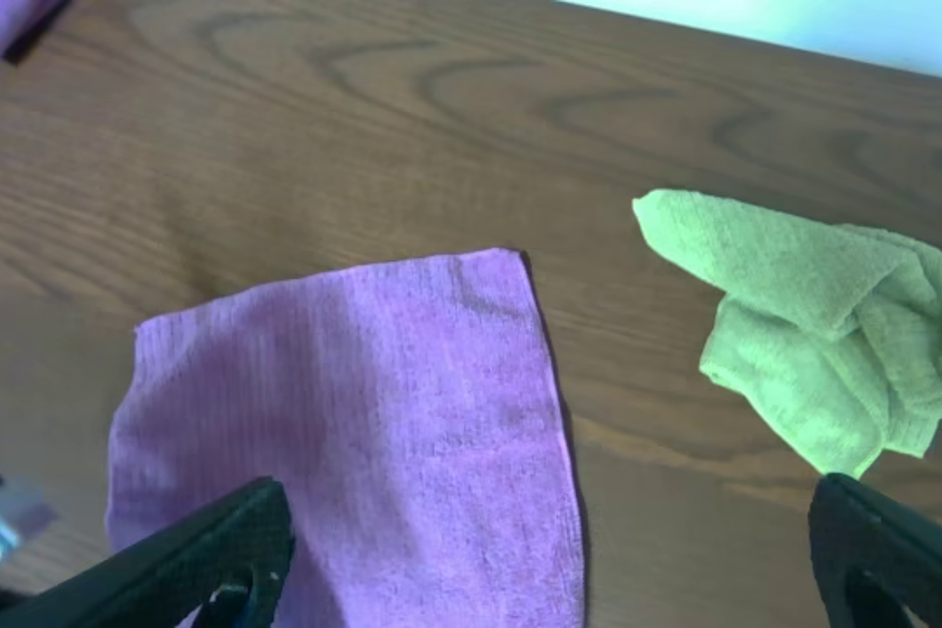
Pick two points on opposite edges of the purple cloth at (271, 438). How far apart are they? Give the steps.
Actual size ≈ 31.8 cm
Opposite edges: (110, 438), (564, 438)
Size in the image = 564 - 110 = 454 px
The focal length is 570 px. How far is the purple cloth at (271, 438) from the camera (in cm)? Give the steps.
Depth = focal length * actual size / size in the image = 570 * 31.8 / 454 = 39.9 cm
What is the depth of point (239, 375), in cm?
40.1
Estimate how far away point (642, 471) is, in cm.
37.5
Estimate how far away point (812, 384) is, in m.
0.372
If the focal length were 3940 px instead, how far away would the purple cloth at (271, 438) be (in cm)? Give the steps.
Depth = focal length * actual size / size in the image = 3940 * 31.8 / 454 = 276.0 cm
